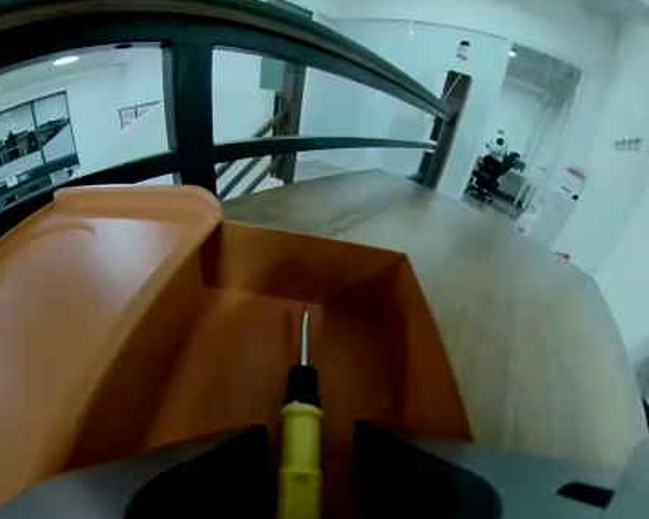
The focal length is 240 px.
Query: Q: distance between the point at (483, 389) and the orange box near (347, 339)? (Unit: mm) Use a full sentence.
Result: The point at (483, 389) and the orange box near (347, 339) sit about 102 millimeters from each other.
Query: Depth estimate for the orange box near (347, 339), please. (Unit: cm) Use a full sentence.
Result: The distance from the camera to the orange box near (347, 339) is 14.9 centimeters.
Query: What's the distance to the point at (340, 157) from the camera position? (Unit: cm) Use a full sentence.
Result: The camera sees the point at (340, 157) at a depth of 388.8 centimeters.
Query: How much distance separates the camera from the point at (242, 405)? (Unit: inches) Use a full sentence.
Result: Relative to the camera, the point at (242, 405) sits at a depth of 4.0 inches.
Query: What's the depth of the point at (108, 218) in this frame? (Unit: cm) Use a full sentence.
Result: Measured from the camera, the point at (108, 218) is 11.7 centimeters away.
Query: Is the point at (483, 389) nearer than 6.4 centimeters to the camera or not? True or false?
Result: False.
